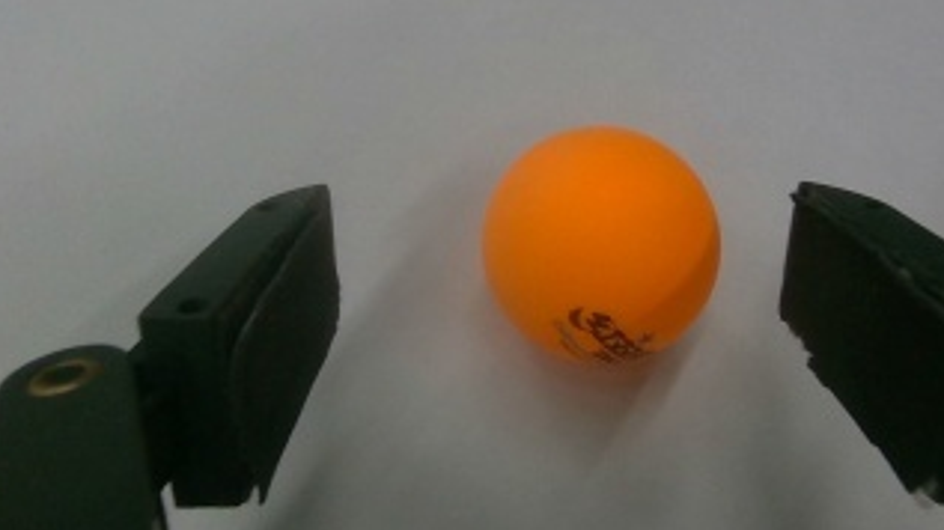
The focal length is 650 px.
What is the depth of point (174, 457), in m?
0.065
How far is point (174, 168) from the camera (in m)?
0.133
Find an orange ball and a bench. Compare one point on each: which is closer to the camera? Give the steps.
Orange ball: at (600, 239), depth ≈ 9.5 cm
Bench: at (162, 7), depth ≈ 15.8 cm
Depths: 9.5 < 15.8
Closer to the camera: orange ball
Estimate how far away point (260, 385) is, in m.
0.070
